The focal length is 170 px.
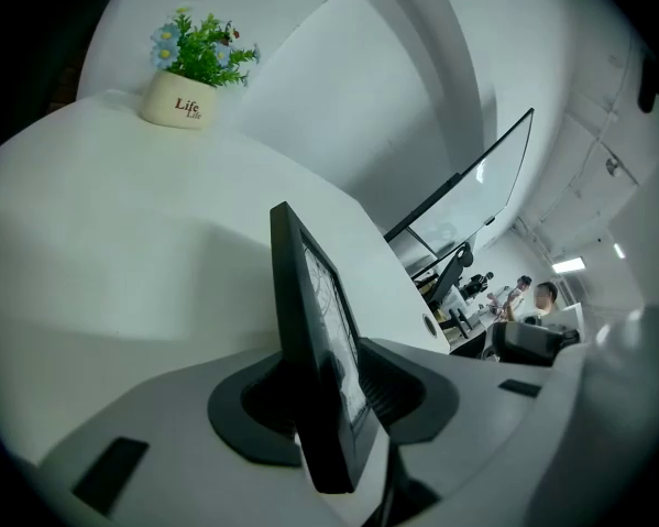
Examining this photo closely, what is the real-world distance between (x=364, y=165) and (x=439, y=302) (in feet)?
4.587

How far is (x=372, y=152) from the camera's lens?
2.133 ft

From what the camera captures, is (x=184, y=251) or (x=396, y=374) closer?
(x=396, y=374)

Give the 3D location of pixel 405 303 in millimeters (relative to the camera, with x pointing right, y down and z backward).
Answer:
(158, 84, -325)

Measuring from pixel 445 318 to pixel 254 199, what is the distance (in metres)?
1.501

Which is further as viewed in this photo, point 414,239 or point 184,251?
point 414,239

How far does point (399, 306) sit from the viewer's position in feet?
0.979

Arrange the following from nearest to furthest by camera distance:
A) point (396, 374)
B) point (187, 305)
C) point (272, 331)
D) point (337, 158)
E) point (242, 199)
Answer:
1. point (396, 374)
2. point (187, 305)
3. point (272, 331)
4. point (242, 199)
5. point (337, 158)

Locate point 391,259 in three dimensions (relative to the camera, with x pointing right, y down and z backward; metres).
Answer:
(0.175, -0.012, -0.453)

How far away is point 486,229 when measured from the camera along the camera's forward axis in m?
2.008

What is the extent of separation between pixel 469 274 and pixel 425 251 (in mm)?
2515

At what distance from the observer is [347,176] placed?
0.722 m

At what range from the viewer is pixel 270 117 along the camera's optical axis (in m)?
0.410

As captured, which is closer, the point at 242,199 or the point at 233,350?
the point at 233,350

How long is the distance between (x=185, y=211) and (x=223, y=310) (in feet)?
0.315

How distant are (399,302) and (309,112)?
24.96 inches

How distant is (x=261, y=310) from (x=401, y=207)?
1.160 metres

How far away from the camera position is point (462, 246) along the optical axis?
1.205m

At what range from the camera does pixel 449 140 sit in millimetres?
678

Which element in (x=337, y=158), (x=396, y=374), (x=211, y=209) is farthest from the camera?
(x=337, y=158)

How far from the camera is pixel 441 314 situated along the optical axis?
1197mm

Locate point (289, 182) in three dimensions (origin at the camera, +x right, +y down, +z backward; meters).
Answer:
(-0.080, -0.164, -0.309)

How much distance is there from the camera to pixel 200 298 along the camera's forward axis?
92 millimetres
